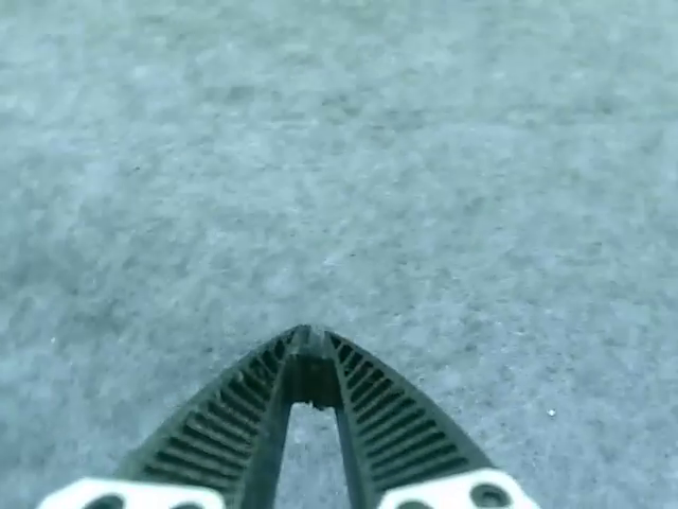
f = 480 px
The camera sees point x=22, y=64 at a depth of 20 centimetres.
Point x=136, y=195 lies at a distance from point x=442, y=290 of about 12 centimetres.
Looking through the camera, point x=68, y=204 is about 17 centimetres away.
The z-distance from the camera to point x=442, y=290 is 17 centimetres.
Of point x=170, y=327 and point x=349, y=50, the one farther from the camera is point x=349, y=50.
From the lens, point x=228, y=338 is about 16 centimetres away.
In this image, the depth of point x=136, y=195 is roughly 18 centimetres.
